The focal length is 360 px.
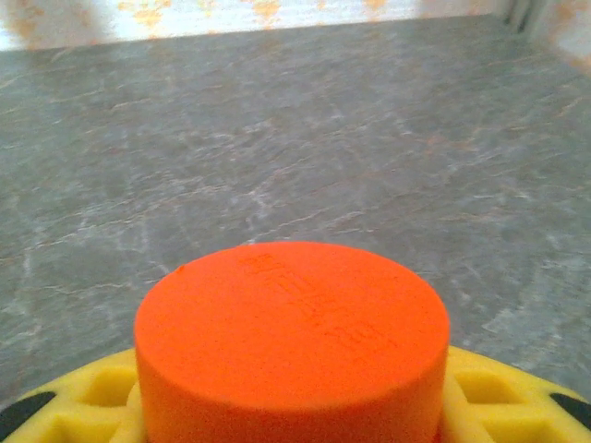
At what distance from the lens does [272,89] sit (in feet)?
1.171

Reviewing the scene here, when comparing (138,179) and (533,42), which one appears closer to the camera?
(138,179)

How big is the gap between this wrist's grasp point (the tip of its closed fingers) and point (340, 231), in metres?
0.145

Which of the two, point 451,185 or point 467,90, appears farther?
point 467,90

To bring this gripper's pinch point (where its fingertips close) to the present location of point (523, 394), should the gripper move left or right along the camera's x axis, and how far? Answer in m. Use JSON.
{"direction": "right", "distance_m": 0.040}

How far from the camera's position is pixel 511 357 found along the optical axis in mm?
177

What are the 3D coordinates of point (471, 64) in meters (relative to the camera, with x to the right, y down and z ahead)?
(0.189, -0.169, 0.392)

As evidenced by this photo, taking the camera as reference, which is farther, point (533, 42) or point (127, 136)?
point (533, 42)

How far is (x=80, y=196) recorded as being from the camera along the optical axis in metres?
0.257

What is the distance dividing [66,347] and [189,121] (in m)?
0.206

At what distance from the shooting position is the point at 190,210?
24.7cm

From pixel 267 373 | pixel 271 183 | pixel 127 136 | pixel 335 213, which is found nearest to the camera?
pixel 267 373

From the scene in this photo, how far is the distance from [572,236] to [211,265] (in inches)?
9.75

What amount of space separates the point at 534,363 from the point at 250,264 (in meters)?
0.173

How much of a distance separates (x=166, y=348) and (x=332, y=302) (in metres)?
0.027

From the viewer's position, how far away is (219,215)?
0.243 m

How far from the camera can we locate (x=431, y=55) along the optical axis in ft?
1.335

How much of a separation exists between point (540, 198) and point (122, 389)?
278mm

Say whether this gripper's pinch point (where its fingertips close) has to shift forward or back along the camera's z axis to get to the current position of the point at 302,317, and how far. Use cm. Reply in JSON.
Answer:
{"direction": "back", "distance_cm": 3.6}

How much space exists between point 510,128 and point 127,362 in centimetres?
33.9

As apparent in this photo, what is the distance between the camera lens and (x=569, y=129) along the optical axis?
0.308 metres

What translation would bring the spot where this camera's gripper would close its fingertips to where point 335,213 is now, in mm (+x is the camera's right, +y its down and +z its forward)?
(24, -38, 150)

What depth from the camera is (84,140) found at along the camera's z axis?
30.2 centimetres

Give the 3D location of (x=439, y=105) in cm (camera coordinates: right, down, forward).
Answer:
(13.0, -10.5, 33.5)

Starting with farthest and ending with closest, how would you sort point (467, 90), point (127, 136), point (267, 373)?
point (467, 90)
point (127, 136)
point (267, 373)

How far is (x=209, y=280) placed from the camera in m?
0.068

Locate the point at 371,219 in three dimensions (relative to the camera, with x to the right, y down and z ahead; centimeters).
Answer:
(4.8, 0.0, 24.0)
